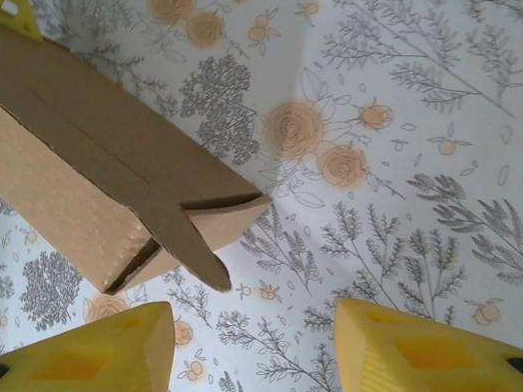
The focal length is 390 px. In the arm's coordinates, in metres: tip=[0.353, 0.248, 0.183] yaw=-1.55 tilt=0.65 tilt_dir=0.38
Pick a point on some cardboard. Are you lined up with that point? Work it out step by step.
Cardboard: at (111, 182)
Where the gripper would land, going straight down: (319, 266)
Error right in the picture ≈ -0.056 m
Error up in the picture ≈ 0.038 m
Picture right, in the arm's axes = (cos(yaw), sin(yaw)) = (cos(-1.55), sin(-1.55)) = (0.021, -1.000)
Picture up, in the arm's axes = (-sin(yaw), cos(yaw)) = (1.000, 0.021)
Move = error right · picture right + error up · picture up = -0.056 · (0.021, -1.000) + 0.038 · (1.000, 0.021) = (0.037, 0.057) m
Target = tip + move = (0.353, 0.248) + (0.037, 0.057) = (0.390, 0.305) m
Length of the move = √(0.037² + 0.057²) = 0.068 m
Lined up (within 0.02 m)? 0.068 ≥ 0.02, so no
